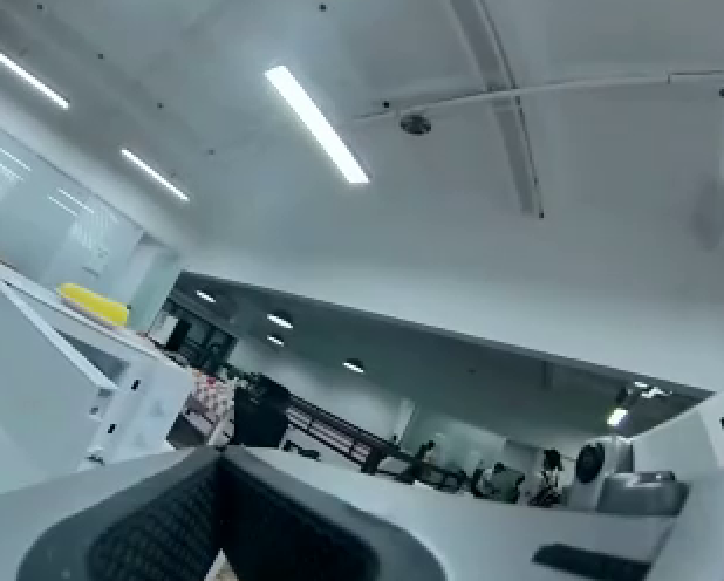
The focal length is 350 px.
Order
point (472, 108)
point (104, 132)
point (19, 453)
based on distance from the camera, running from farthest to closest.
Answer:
1. point (104, 132)
2. point (472, 108)
3. point (19, 453)

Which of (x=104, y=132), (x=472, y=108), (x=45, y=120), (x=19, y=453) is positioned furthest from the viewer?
(x=104, y=132)

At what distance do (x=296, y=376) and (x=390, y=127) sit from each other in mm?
4271

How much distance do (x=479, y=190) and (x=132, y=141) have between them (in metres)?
5.162

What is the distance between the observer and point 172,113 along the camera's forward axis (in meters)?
4.236

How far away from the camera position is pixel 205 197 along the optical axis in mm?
5575

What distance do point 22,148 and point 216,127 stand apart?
9.990ft

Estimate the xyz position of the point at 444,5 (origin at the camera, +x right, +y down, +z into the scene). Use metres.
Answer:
(0.643, -1.713, 1.957)

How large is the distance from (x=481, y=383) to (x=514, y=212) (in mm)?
3195

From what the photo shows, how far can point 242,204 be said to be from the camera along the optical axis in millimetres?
5423

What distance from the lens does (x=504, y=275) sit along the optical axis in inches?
136.06

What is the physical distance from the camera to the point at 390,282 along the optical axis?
390.0cm

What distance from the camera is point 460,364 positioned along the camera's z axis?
5965mm

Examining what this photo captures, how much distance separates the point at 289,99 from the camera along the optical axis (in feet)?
7.435

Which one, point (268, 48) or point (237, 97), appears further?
point (237, 97)

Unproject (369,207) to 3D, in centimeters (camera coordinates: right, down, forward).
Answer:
(10.9, -99.2, 434.4)

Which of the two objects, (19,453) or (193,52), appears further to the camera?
(193,52)

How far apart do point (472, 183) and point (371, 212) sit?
119.3cm

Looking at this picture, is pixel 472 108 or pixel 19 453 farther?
pixel 472 108

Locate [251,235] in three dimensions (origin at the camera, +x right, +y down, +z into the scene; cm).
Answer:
(-160.1, -83.5, 509.1)

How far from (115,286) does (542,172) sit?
576.4cm

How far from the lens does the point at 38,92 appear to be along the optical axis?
10.982ft

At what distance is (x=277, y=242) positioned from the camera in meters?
4.790
